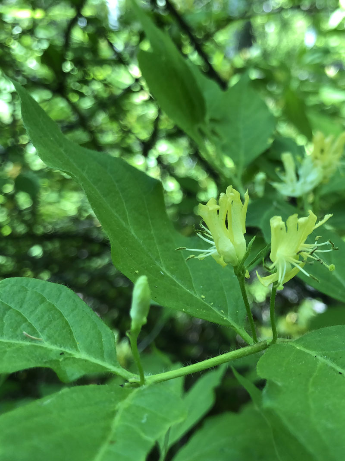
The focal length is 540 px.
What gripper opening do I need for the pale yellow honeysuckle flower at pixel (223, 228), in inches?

0.4 in

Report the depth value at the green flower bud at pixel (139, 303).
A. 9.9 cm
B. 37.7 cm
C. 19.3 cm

A. 9.9 cm

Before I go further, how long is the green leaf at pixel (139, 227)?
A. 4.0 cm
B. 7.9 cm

B. 7.9 cm

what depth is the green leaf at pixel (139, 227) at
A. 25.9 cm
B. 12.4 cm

B. 12.4 cm

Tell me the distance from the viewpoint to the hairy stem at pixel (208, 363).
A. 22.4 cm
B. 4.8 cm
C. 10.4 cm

C. 10.4 cm

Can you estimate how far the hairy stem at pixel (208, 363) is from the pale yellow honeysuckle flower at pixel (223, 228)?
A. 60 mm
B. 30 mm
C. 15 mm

B. 30 mm

